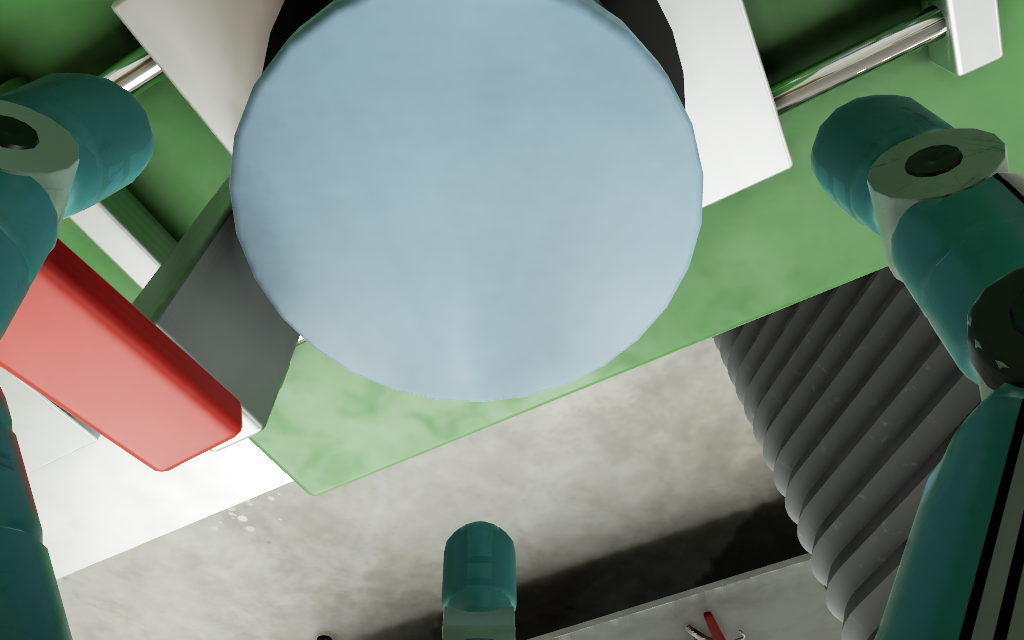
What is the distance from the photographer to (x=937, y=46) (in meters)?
0.252

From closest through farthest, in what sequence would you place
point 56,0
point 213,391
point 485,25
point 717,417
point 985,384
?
point 985,384 → point 485,25 → point 213,391 → point 56,0 → point 717,417

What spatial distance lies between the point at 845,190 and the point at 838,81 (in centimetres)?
17.2

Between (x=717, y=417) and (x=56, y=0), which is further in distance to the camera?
(x=717, y=417)

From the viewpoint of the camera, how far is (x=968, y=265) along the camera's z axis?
0.077 meters

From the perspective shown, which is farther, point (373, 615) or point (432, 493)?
point (373, 615)

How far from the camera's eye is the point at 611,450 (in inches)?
72.79

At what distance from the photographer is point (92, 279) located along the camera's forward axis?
134mm

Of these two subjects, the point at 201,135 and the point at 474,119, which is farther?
the point at 201,135

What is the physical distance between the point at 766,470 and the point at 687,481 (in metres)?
0.217

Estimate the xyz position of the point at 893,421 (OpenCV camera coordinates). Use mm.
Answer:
(383, 102, 694)

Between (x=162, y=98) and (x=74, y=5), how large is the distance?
4.0cm

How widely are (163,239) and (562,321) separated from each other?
0.205 meters

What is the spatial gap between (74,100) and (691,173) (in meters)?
0.113

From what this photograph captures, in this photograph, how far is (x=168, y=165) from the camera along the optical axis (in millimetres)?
282

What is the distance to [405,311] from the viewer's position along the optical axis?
0.168m

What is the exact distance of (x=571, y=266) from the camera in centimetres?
16.2

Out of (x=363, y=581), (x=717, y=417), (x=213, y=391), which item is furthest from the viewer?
(x=363, y=581)

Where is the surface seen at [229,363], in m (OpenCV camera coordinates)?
(-0.071, 0.011, 0.174)

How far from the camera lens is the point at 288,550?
2.068 meters

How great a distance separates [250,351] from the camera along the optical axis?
0.183 metres

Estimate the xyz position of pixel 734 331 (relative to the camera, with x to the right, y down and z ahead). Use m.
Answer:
(0.337, 0.017, 1.046)

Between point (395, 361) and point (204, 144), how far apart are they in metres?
0.159
